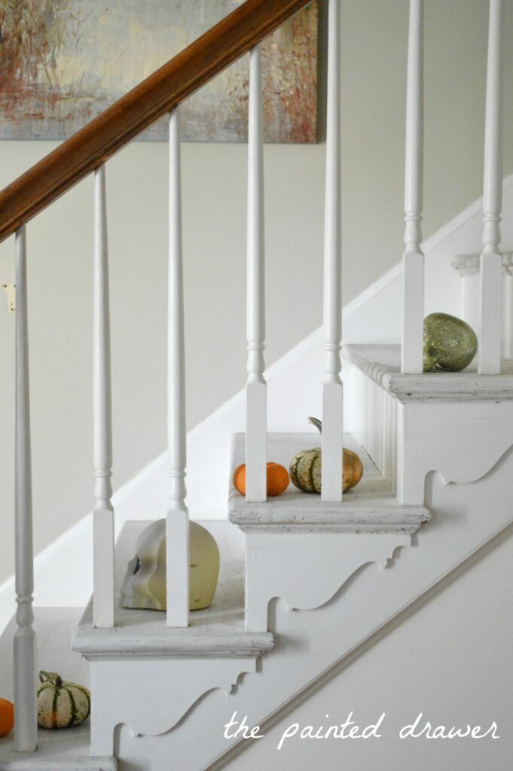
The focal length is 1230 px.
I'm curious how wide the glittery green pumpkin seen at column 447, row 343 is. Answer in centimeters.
approximately 9.5 centimeters
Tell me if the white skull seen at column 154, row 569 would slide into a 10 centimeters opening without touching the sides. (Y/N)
N
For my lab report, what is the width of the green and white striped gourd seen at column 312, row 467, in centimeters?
approximately 11.3 centimeters
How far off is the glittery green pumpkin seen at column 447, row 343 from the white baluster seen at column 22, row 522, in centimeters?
approximately 70.5 centimeters
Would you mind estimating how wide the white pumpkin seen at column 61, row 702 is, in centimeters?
approximately 8.6 centimeters
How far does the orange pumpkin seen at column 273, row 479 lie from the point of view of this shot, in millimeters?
approximately 1907 millimeters
